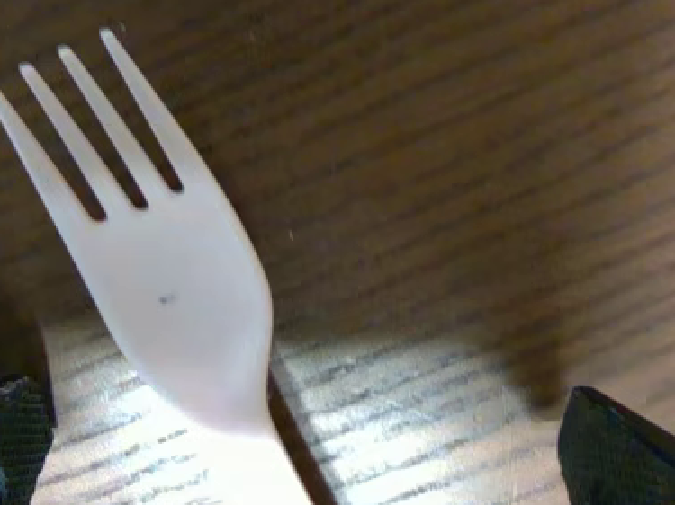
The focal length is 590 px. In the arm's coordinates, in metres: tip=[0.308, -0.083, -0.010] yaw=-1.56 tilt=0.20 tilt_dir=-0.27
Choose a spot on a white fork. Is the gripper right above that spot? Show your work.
White fork: pixel (166, 261)
Spot straight below the gripper: (293, 419)
Gap right in the image ~ -0.019 m
Gap up in the image ~ 0.029 m
Image right, in the arm's axes = (cos(yaw), sin(yaw)) = (cos(-1.56), sin(-1.56)) = (0.011, -1.000)
Image up, in the arm's axes = (-sin(yaw), cos(yaw)) = (1.000, 0.011)
Move = gap right * image right + gap up * image up = -0.019 * (0.011, -1.000) + 0.029 * (1.000, 0.011) = (0.029, 0.019) m
Goal = tip + move = (0.308, -0.083) + (0.029, 0.019) = (0.337, -0.064) m
Length of the move = sqrt(0.029**2 + 0.019**2) = 0.035 m
Lined up (within 0.02 m)? 0.035 >= 0.02, so no
